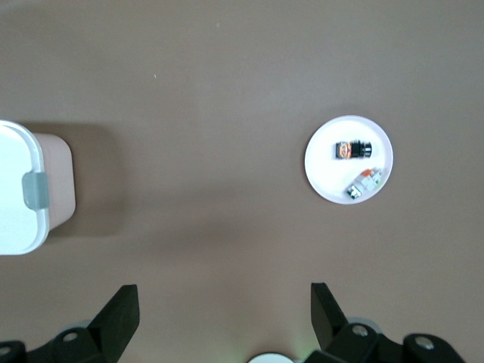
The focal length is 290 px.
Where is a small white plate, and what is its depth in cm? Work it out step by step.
Position in the image: (324, 170)
Opposite edges: (304, 159), (392, 159)
Span in pixels = 392 − 304 = 88 px
Actual span ≈ 18.8 cm
Depth = focal length × actual span / span in pixels = 290 × 18.8 / 88 = 62.0 cm
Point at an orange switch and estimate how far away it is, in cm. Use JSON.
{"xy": [353, 148], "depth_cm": 60.0}
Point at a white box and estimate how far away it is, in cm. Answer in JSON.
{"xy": [17, 174], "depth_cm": 49.2}
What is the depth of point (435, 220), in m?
0.65
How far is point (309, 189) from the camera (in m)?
0.64
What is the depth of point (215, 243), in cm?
66.7
